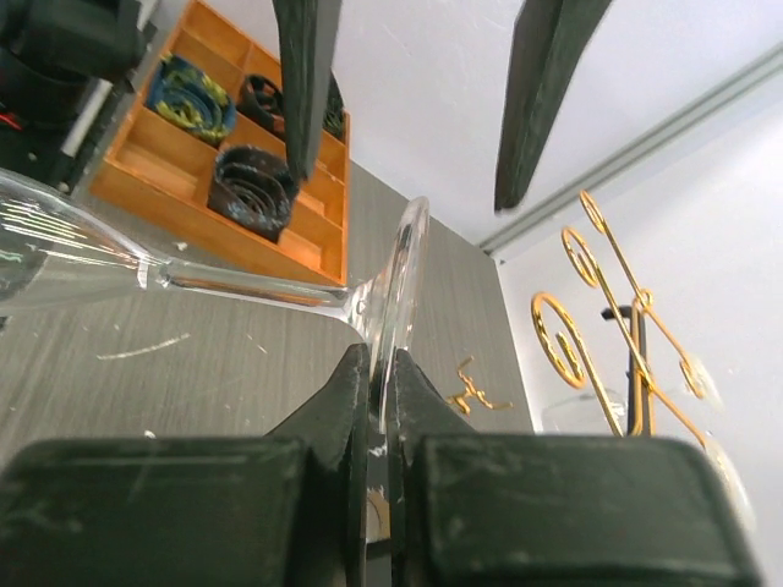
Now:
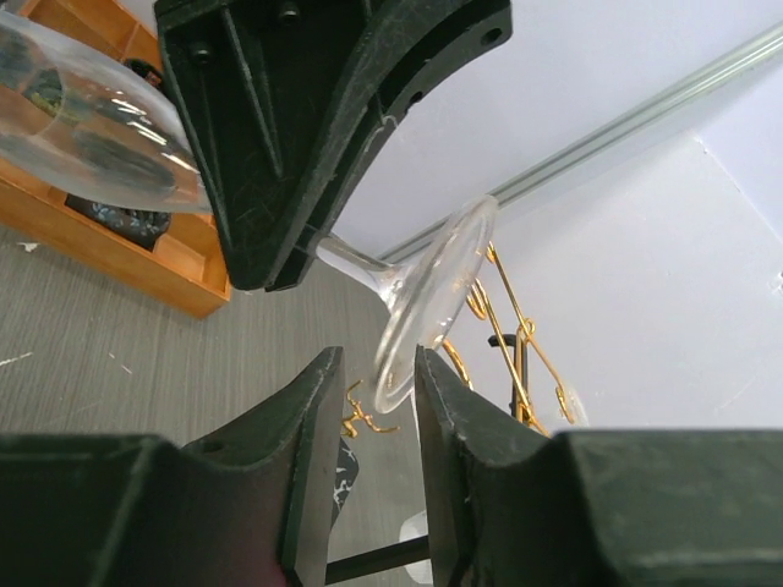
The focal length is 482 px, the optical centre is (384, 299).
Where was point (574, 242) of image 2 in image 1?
[697, 209]
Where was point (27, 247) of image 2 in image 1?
[180, 246]
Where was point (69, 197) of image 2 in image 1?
[209, 199]
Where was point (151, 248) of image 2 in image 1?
[276, 242]
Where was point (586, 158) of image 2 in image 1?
[709, 115]
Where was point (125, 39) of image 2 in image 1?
[243, 58]
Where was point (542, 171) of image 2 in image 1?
[657, 136]
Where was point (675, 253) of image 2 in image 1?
out of view
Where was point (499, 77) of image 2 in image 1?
[603, 41]
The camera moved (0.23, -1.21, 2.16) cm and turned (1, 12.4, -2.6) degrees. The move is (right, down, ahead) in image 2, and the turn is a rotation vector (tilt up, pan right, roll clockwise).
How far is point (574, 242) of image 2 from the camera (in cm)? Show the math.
Match in image 1: (697, 209)
Lens distortion: small
Without the rotation = (697, 209) rotated by (-1, -12.4, 2.6) degrees = (568, 237)
Shift in x = 568 − 574 = -6 px, too small to triangulate
Depth ≈ 81.2 cm
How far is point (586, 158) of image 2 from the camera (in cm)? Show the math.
Match in image 1: (709, 115)
Lens distortion: small
Without the rotation = (709, 115) rotated by (-1, -12.4, 2.6) degrees = (580, 155)
Shift in x = 580 − 586 = -6 px, too small to triangulate
Depth ≈ 86.2 cm
